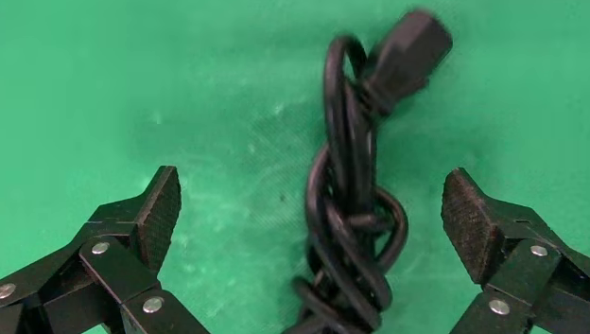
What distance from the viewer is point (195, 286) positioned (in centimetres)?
19.1

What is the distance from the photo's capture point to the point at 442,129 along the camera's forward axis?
6.85 inches

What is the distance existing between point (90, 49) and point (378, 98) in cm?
12.6

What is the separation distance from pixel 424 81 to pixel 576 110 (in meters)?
0.066

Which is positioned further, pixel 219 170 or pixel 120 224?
pixel 219 170

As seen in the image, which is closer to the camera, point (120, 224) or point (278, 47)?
point (120, 224)

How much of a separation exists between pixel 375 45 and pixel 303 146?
1.99 inches

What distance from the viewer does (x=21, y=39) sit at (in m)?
0.178

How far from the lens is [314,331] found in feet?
0.563

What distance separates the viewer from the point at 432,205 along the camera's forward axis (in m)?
0.180

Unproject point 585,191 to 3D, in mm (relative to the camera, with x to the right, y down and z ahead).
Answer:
(122, 10, 174)

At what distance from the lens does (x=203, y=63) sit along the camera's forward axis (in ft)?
0.574

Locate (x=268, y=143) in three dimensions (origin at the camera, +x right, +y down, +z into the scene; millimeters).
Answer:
(-11, -10, 179)

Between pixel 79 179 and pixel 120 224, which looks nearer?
pixel 120 224

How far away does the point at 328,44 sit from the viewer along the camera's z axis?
0.170 meters

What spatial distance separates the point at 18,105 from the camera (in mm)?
183

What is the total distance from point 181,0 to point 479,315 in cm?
15.8

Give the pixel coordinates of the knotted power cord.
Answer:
[354,202]
